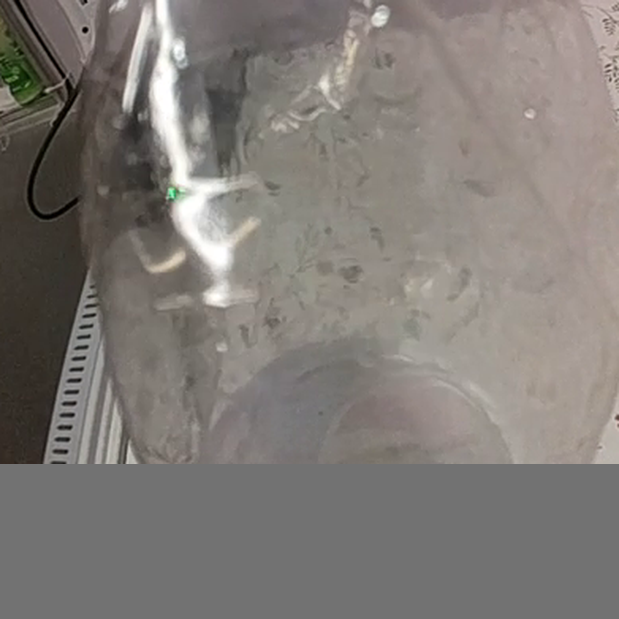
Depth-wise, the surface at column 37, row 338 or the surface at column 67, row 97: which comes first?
the surface at column 37, row 338

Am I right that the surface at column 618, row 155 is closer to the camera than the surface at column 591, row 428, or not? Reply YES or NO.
NO

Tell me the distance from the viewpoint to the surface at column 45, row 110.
77.4 centimetres

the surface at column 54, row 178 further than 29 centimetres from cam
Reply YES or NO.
YES

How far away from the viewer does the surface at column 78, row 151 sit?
66.1 centimetres

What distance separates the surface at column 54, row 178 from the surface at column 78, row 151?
4.8 centimetres

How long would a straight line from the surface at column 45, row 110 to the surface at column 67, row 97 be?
5.2 centimetres

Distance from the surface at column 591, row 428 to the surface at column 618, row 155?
24.2 centimetres

